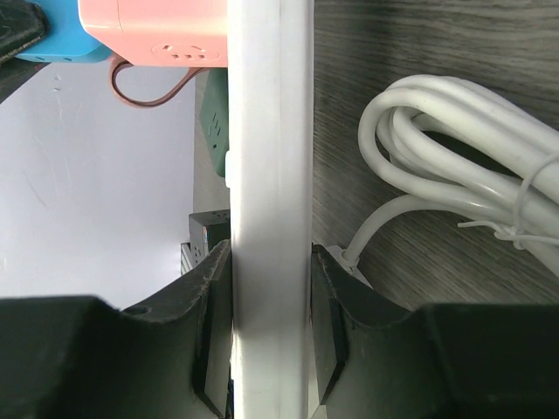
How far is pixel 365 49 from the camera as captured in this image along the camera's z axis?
0.175 metres

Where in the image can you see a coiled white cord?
[454, 166]

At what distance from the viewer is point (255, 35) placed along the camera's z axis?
0.114 metres

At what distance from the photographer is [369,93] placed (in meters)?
0.177

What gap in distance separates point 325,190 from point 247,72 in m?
0.119

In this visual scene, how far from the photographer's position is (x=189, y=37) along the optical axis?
0.471ft

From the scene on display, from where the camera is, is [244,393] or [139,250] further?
[139,250]

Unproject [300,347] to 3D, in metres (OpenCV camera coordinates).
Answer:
(0.008, 0.053, 0.130)

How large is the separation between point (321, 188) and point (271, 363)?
0.406 feet

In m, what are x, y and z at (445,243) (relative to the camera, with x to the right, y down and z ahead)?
(0.071, 0.015, 0.147)

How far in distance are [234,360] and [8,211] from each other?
1.769 feet

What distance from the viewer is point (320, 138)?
0.722 feet

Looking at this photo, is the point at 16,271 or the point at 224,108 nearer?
the point at 224,108

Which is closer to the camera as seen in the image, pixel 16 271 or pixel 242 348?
pixel 242 348

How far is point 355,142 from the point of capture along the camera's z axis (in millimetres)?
191

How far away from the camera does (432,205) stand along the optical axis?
128 millimetres

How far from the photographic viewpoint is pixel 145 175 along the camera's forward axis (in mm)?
567

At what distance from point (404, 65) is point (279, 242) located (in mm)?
101
